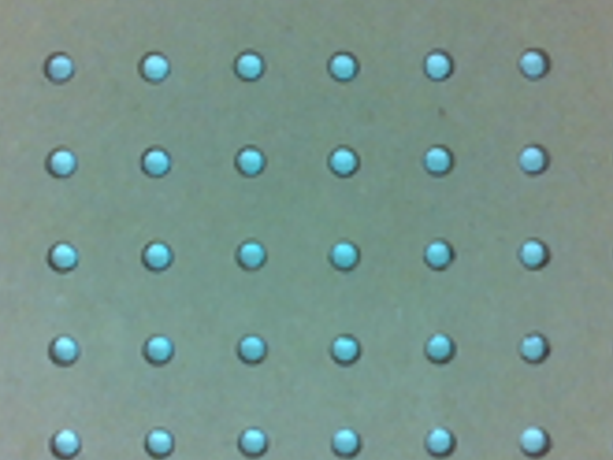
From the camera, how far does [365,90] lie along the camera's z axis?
0.30 meters

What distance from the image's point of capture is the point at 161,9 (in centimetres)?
30.2

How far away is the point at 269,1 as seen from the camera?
303 millimetres

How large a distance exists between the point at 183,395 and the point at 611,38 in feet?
0.48

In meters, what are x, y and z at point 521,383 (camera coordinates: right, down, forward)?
(0.057, 0.041, 0.305)

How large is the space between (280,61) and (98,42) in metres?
0.05

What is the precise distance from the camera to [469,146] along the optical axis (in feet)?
1.00

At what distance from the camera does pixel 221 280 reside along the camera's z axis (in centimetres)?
30.4

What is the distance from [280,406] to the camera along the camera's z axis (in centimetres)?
30.4

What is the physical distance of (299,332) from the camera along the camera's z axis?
0.30 m

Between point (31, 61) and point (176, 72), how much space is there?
0.126 ft

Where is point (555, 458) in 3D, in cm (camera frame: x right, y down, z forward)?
(6.6, 6.1, 30.5)

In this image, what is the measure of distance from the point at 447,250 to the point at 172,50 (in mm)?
91

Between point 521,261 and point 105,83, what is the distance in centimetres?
12.0

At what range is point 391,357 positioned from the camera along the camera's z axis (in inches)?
12.00

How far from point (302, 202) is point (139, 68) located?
0.184 ft

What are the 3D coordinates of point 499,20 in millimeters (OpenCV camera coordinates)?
(51, -55, 304)

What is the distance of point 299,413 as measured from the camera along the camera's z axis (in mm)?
305
